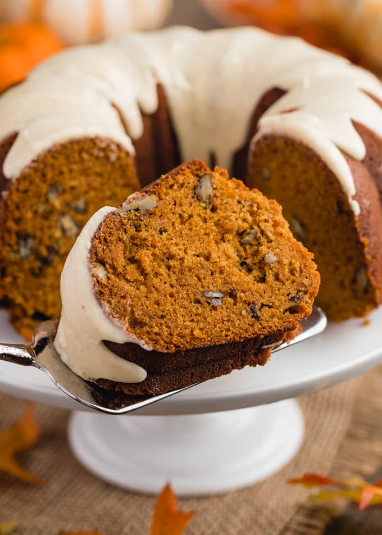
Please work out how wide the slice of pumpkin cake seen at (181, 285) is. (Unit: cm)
8.0 centimetres
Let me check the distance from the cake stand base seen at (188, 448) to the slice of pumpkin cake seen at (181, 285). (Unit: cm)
16.1 centimetres
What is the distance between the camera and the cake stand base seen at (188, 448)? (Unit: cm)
55.1 centimetres
